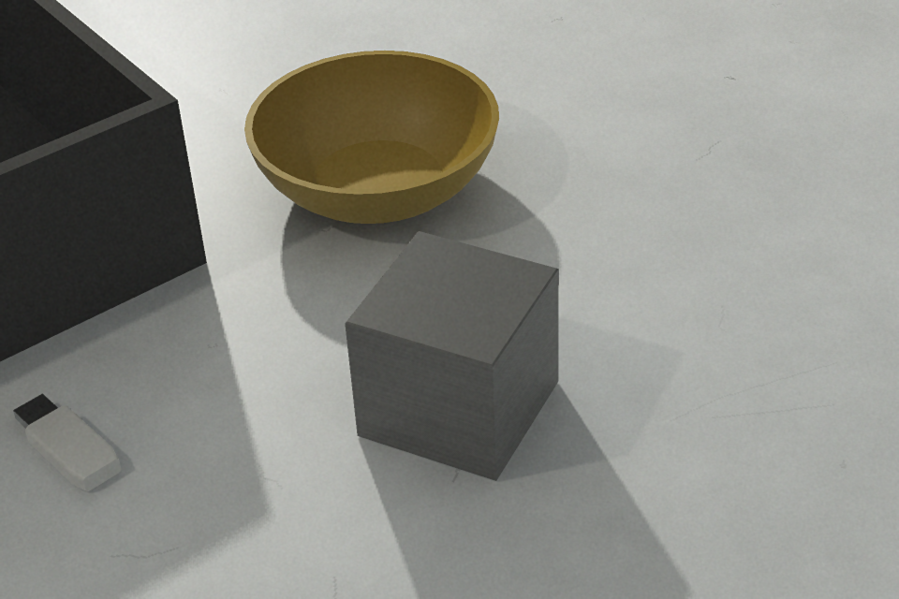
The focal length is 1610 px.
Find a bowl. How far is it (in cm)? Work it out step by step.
Pixel: (373, 134)
Edge pixels: (245, 137), (494, 137)
Span in the image = 494 - 245 = 249 px
Real span ~ 9.7 cm
Distance = focal length * real span / span in the image = 1610 * 9.7 / 249 = 62.7 cm
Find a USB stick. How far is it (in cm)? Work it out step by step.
Pixel: (67, 443)
Edge pixels: (47, 460), (84, 422)
Span in the image = sqrt((84 - 47)**2 + (460 - 422)**2) = 53 px
Real span ~ 1.8 cm
Distance = focal length * real span / span in the image = 1610 * 1.8 / 53 = 54.7 cm
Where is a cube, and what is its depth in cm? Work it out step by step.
Pixel: (454, 353)
Edge pixels: (418, 455), (485, 249)
Span in the image = sqrt((485 - 418)**2 + (455 - 249)**2) = 217 px
Real span ~ 7.3 cm
Distance = focal length * real span / span in the image = 1610 * 7.3 / 217 = 54.2 cm
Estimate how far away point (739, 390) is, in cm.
55.8
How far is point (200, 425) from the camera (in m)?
0.556
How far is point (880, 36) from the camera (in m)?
0.730
